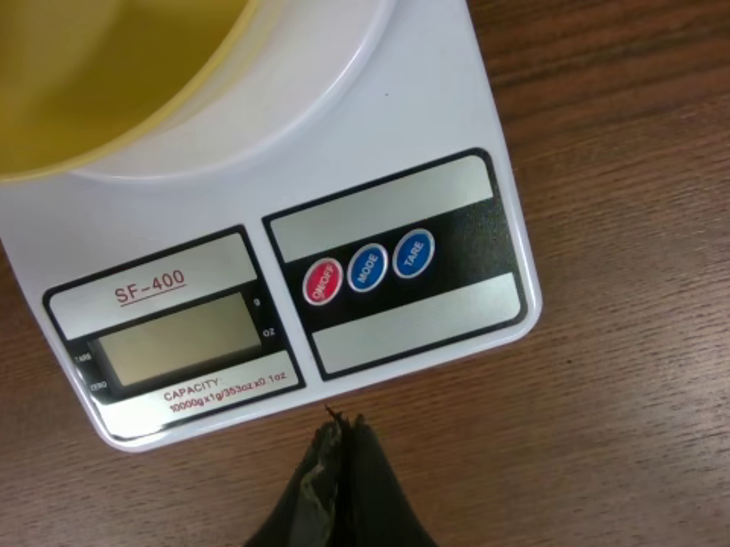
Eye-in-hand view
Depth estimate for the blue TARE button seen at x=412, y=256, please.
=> Approx. 14.9 cm.
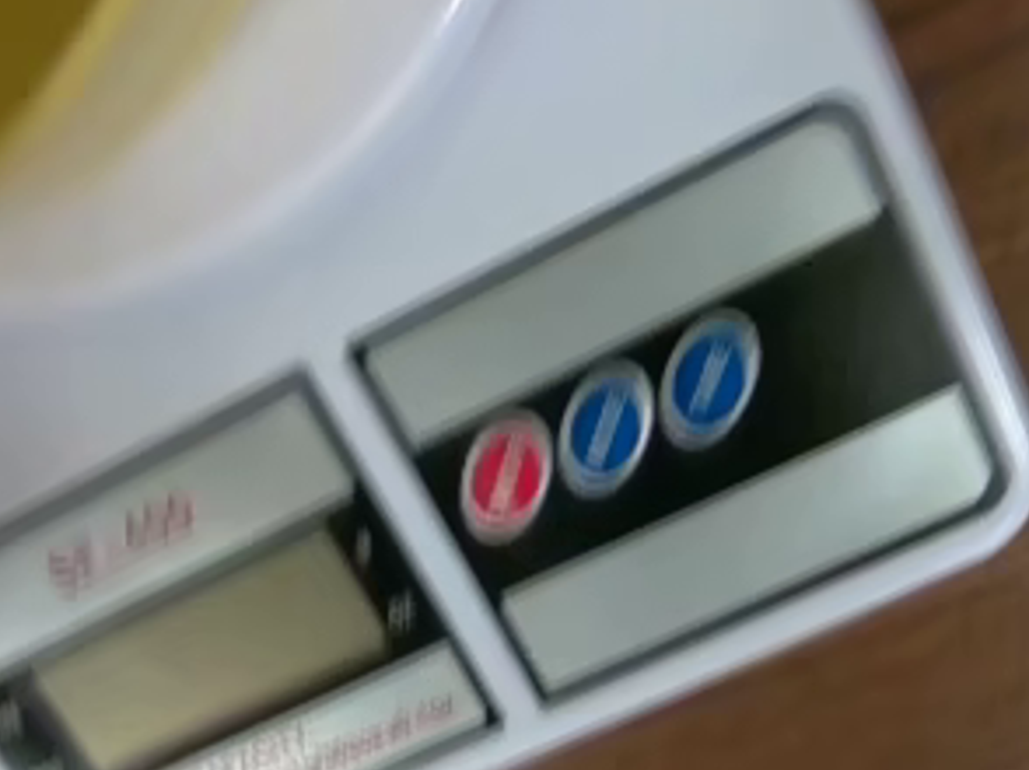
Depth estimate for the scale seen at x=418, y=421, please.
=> Approx. 14.7 cm.
